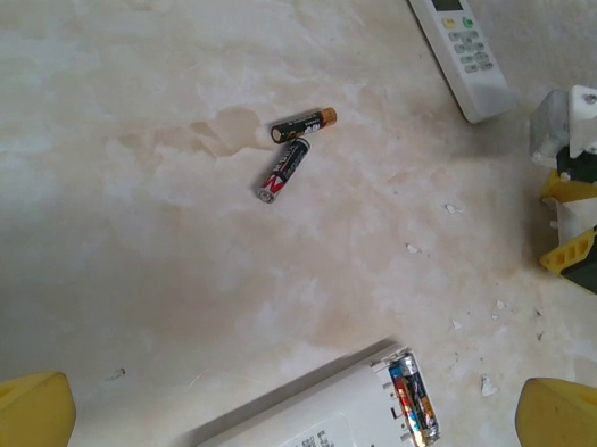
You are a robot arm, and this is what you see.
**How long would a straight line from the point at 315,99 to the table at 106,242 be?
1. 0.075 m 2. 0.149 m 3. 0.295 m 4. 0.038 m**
2

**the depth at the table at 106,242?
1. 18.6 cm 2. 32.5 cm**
1

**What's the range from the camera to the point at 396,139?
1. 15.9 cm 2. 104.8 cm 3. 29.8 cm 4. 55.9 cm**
3

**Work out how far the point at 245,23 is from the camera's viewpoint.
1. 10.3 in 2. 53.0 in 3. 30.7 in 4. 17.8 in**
1

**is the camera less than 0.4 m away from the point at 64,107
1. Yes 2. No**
1

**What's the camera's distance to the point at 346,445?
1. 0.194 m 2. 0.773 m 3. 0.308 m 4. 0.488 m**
1

